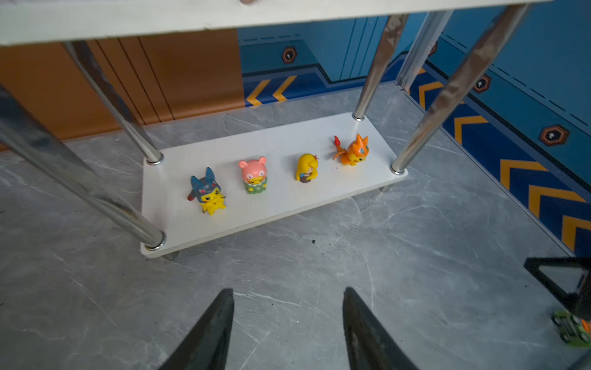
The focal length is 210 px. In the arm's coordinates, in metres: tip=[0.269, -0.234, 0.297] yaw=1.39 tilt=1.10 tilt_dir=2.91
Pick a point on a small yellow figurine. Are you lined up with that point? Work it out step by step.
Small yellow figurine: pixel (306, 172)
Where the gripper would land if lowered straight down: (269, 332)
Gap right in the picture ≈ 0.055 m
Gap up in the picture ≈ 0.215 m
Picture right, in the arm's axes = (cos(yaw), sin(yaw)) = (cos(1.39), sin(1.39)) = (0.180, 0.984)
Picture up, in the arm's axes = (-sin(yaw), cos(yaw)) = (-0.984, 0.180)
Move = gap right × picture right + gap up × picture up = 0.055 × (0.180, 0.984) + 0.215 × (-0.984, 0.180) = (-0.202, 0.093) m
Goal = tip + move = (0.269, -0.234) + (-0.202, 0.093) = (0.067, -0.141) m
Distance to move = √((-0.202)² + 0.093²) = 0.222 m
Lined up (within 0.02 m)? 0.222 ≥ 0.02, so no
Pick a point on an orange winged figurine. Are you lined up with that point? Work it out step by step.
Orange winged figurine: pixel (355, 153)
Where the gripper would land if lowered straight down: (269, 332)
Gap right in the picture ≈ 0.145 m
Gap up in the picture ≈ 0.246 m
Picture right, in the arm's axes = (cos(yaw), sin(yaw)) = (cos(1.39), sin(1.39)) = (0.180, 0.984)
Picture up, in the arm's axes = (-sin(yaw), cos(yaw)) = (-0.984, 0.180)
Move = gap right × picture right + gap up × picture up = 0.145 × (0.180, 0.984) + 0.246 × (-0.984, 0.180) = (-0.216, 0.187) m
Goal = tip + move = (0.269, -0.234) + (-0.216, 0.187) = (0.053, -0.047) m
Distance to move = √((-0.216)² + 0.187²) = 0.286 m
Lined up (within 0.02 m)? 0.286 ≥ 0.02, so no
